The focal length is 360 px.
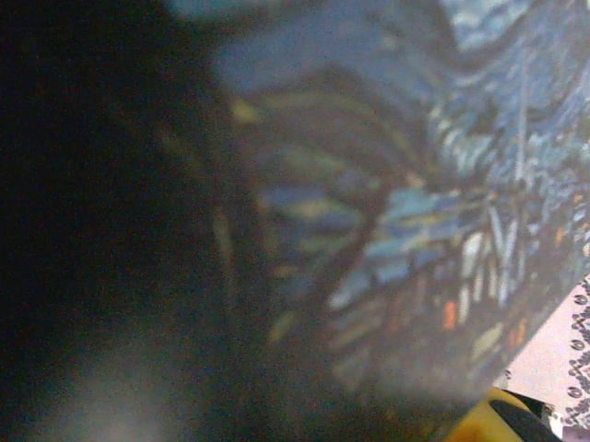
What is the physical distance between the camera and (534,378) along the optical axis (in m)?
0.486

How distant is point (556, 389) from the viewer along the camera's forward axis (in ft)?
1.543

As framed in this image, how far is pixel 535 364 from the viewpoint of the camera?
48.8 centimetres
